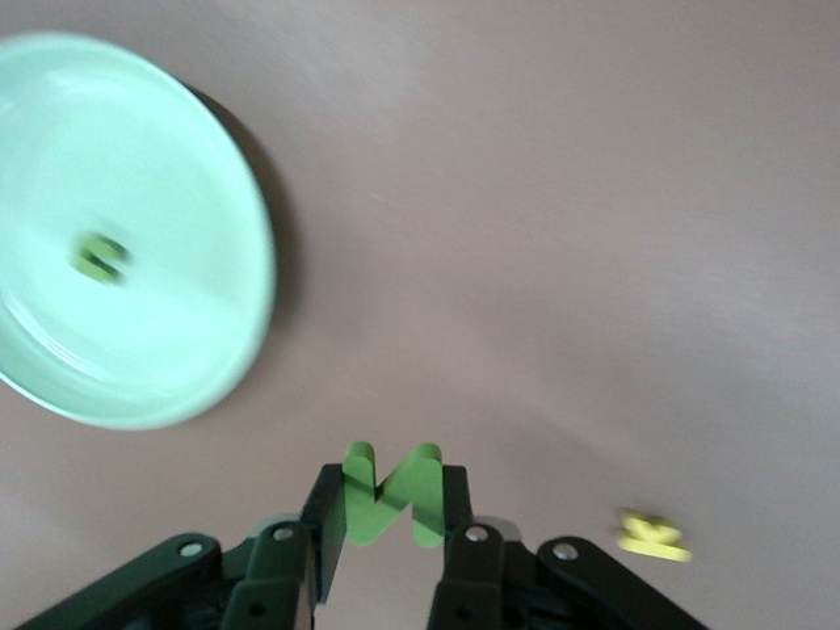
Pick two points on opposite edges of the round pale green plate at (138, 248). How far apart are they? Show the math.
Actual size ~ 19.1 cm
Edges: (137, 57), (137, 428)
Size in the image = 428 - 57 = 371 px
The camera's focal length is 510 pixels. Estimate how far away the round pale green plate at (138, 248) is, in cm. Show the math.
Depth = focal length * actual size / size in the image = 510 * 19.1 / 371 = 26.3 cm
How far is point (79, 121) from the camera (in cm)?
26.6
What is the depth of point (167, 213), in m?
0.273
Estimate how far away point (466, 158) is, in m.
0.252
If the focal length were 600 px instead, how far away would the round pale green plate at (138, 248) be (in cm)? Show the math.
Depth = focal length * actual size / size in the image = 600 * 19.1 / 371 = 30.9 cm
